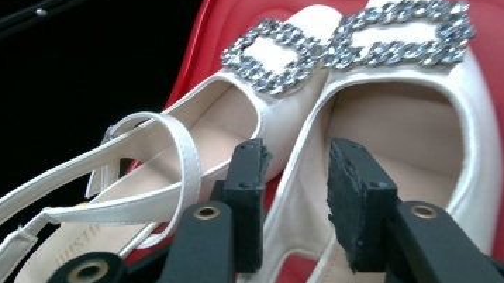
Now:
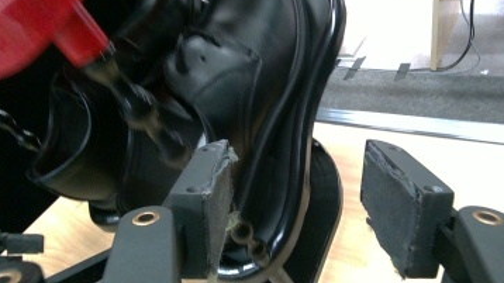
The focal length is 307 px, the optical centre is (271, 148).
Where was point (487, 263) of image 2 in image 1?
on the gripper
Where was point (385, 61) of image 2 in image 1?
hidden
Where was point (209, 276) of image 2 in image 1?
on the gripper
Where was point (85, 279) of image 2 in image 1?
on the gripper
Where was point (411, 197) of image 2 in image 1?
on the gripper
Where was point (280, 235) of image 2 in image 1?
out of view
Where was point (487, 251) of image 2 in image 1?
on the gripper
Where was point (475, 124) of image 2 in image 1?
out of view
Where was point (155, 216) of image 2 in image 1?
on the gripper
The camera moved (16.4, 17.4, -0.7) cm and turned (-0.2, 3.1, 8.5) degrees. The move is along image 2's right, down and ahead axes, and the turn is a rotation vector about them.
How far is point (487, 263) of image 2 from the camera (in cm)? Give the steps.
Same point in image 1: it moves with the camera, so can't triangulate
Depth by eye ~ 5.5 cm
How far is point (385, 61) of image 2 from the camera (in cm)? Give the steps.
Same point in image 1: hidden, so can't triangulate
Depth by eye ~ 161.9 cm
